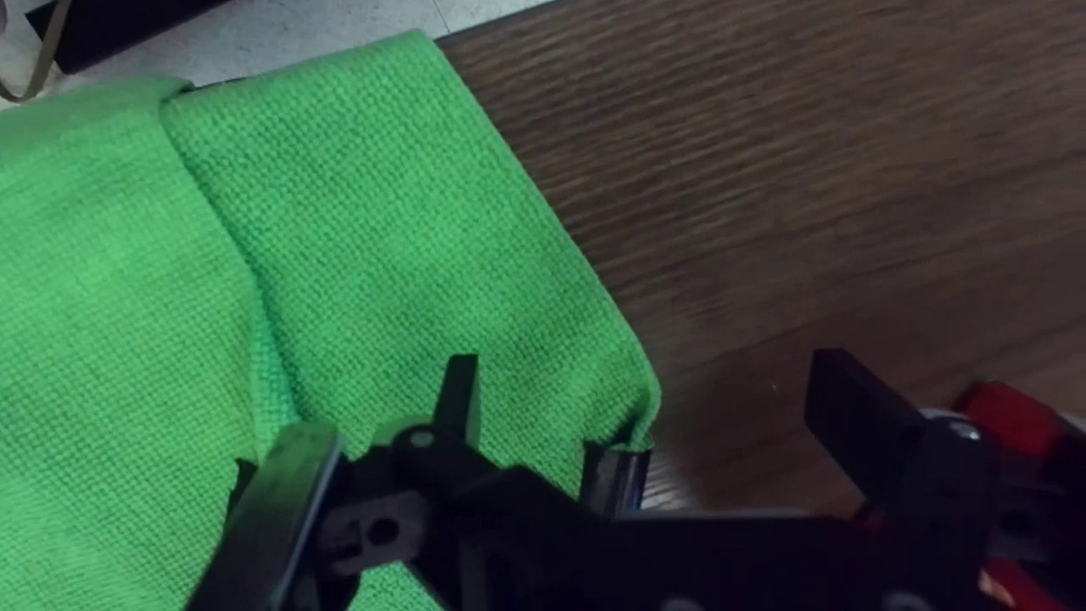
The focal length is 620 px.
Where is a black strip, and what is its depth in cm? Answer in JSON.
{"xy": [615, 474], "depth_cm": 18.4}
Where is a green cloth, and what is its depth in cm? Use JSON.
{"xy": [382, 212], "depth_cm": 16.6}
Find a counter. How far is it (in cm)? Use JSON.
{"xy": [764, 169], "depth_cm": 17.4}
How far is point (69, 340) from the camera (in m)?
0.163
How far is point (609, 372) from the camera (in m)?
0.184
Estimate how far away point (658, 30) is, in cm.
16.0
